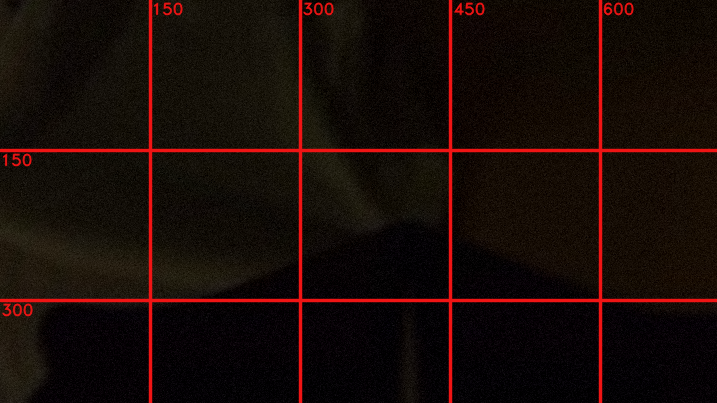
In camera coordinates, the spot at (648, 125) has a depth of 16.9 cm.
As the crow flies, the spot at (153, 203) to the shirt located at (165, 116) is 2.8 cm.
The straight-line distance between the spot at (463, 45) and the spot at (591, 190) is 6.8 cm.
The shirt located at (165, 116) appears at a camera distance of 16.2 cm.
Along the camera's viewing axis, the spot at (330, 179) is 15.3 cm out.
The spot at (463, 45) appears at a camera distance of 17.7 cm.
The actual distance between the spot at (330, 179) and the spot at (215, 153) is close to 3.8 cm.
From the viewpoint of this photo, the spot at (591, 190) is 17.2 cm away.
